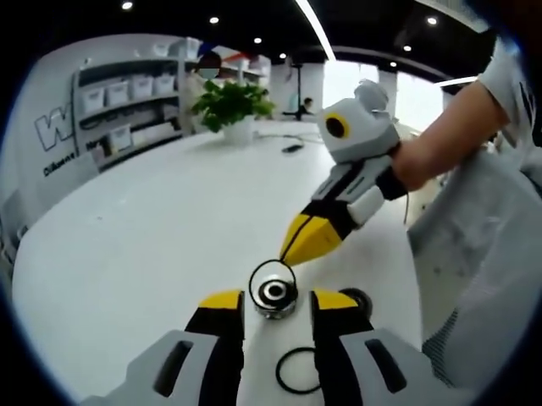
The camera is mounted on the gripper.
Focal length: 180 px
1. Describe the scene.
A gripper with yellow-tipped jaws is positioned over a long white table, around a small round metal part. Another yellow-tipped tool reaches in from the right, near a person's arm, holding a thin black ring against the part. Behind the table are a leafy green plant, shelves with white bins, and a dark ceiling with bright lights.
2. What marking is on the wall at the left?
The wall has dark lettering that includes a large outlined W.
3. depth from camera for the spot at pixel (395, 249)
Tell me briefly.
The depth is 21.2 centimeters.
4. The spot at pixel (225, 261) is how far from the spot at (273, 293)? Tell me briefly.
I'd say 8.0 centimeters.
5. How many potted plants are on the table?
There is one potted plant on the table.
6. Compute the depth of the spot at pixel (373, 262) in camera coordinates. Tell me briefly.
That's 19.8 centimeters.
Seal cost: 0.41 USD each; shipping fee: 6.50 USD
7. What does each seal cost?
Each seal costs 0.41 USD.
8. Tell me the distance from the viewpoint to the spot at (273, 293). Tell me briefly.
I'd estimate 15.1 centimeters.
